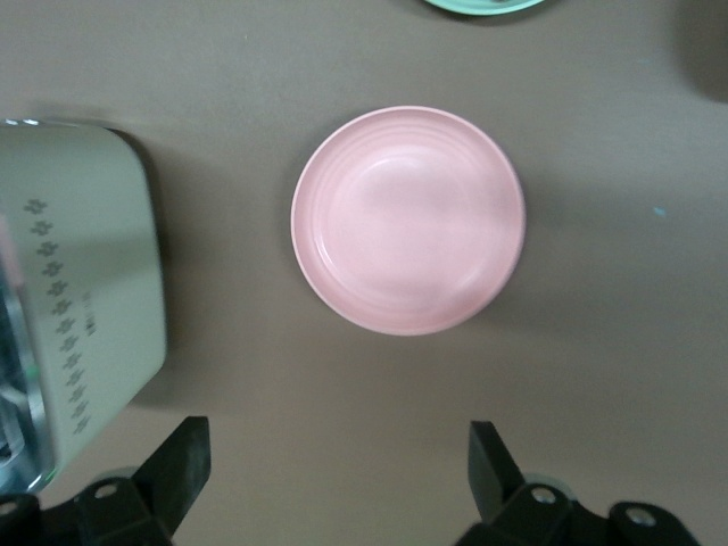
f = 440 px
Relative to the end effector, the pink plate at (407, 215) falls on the right.
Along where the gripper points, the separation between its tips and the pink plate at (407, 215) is 239 millimetres.
